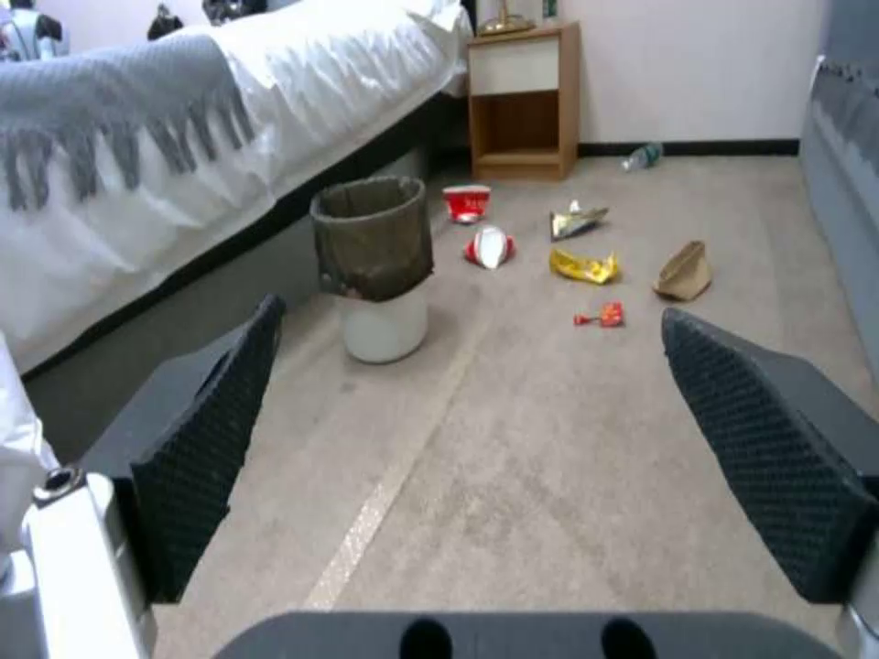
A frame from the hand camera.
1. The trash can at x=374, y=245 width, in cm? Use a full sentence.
The width of the trash can at x=374, y=245 is 23.6 centimetres.
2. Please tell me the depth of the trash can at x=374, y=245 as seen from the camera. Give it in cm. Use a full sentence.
In this image, the depth of the trash can at x=374, y=245 is roughly 87.2 centimetres.
